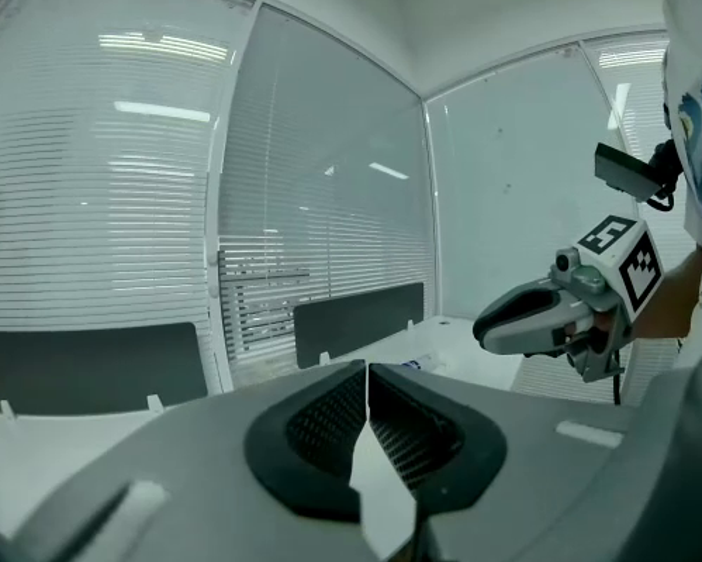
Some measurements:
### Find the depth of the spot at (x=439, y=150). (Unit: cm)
about 119.3 cm

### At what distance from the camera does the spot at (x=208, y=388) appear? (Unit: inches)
about 21.9 in

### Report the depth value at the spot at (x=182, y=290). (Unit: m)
about 0.523 m

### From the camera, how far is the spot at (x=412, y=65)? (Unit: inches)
about 44.7 in

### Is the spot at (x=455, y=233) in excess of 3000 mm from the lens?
no

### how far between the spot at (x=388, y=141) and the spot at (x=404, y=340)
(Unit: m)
about 1.050 m

